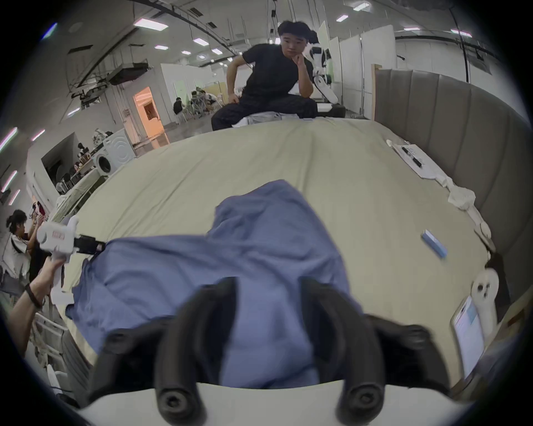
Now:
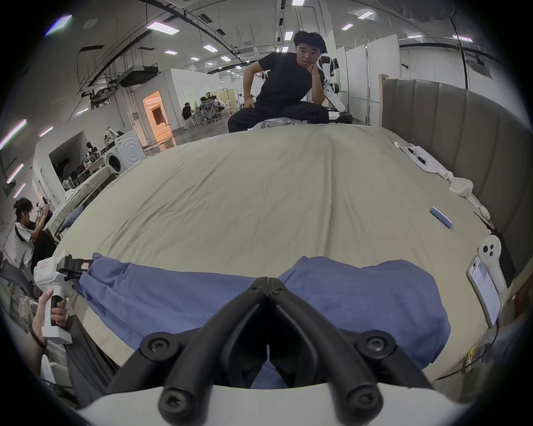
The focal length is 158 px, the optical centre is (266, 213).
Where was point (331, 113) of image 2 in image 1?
[322, 105]
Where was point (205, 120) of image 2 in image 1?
[196, 114]
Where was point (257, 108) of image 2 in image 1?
[242, 103]
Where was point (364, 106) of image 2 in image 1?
[358, 97]
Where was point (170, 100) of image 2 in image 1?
[161, 95]
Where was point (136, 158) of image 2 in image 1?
[126, 157]
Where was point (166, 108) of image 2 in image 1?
[158, 103]
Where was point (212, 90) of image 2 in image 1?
[203, 84]
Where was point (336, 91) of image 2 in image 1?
[329, 83]
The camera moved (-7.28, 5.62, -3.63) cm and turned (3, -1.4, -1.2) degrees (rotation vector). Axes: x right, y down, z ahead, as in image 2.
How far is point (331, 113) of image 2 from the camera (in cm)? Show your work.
Same point in image 1: (322, 105)
Lens distortion: too large to triangulate
Depth by eye ≈ 191.8 cm
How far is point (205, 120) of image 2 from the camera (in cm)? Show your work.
Same point in image 1: (196, 114)
Lens distortion: too large to triangulate
Depth by eye ≈ 524.5 cm
